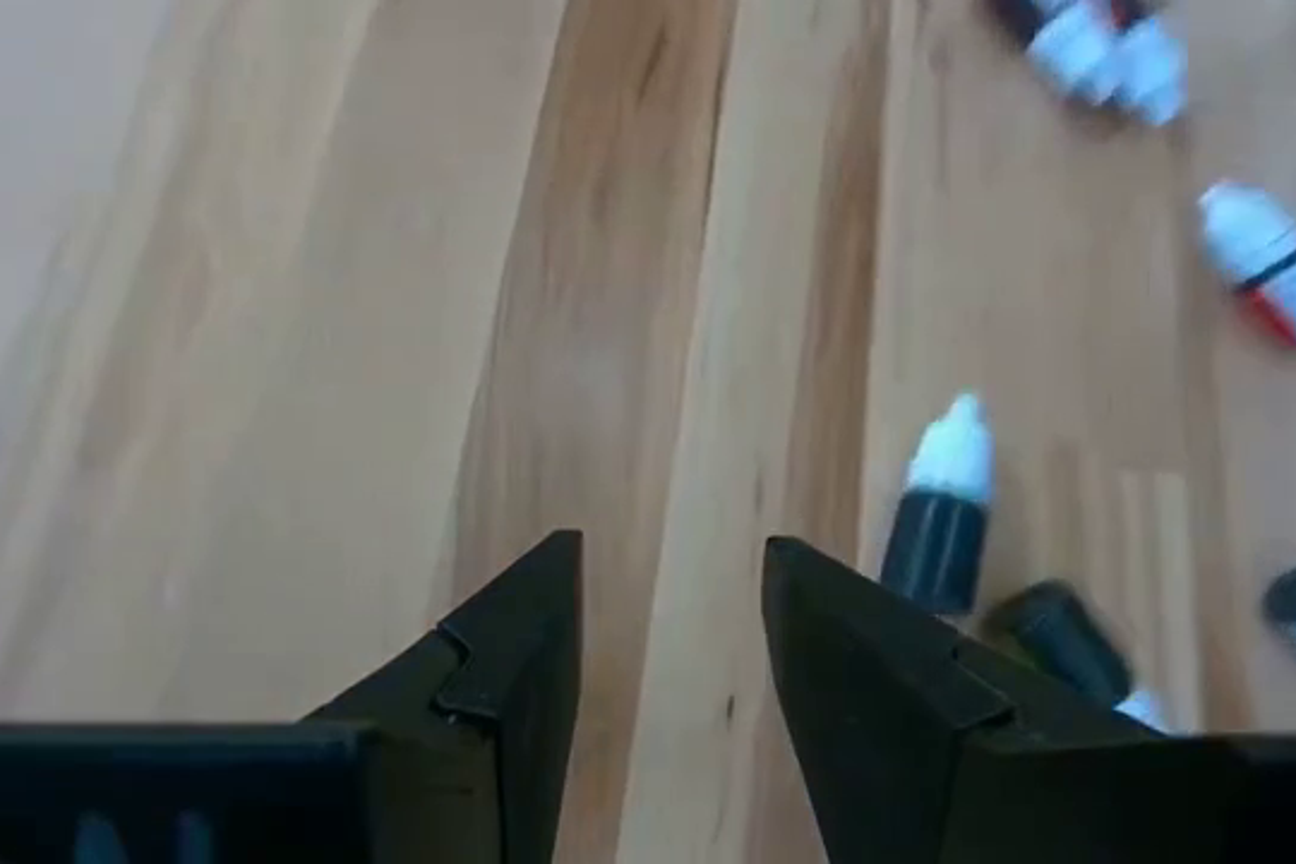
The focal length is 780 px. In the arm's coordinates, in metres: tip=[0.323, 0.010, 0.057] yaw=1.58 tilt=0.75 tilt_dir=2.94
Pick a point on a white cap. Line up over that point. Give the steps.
White cap: at (954, 452)
Spot straight below the gripper: (618, 626)
Gap right in the picture ≈ 0.071 m
Gap up in the picture ≈ 0.036 m
Picture right, in the arm's axes = (cos(yaw), sin(yaw)) = (cos(1.58), sin(1.58)) = (-0.009, 1.000)
Picture up, in the arm's axes = (-sin(yaw), cos(yaw)) = (-1.000, -0.009)
Move = gap right × picture right + gap up × picture up = 0.071 × (-0.009, 1.000) + 0.036 × (-1.000, -0.009) = (-0.037, 0.071) m
New position = tip + move = (0.323, 0.010) + (-0.037, 0.071) = (0.286, 0.081) m
Length of the move = √((-0.037)² + 0.071²) = 0.080 m
Lined up before moving (within 0.02 m)? 0.080 ≥ 0.02, so no
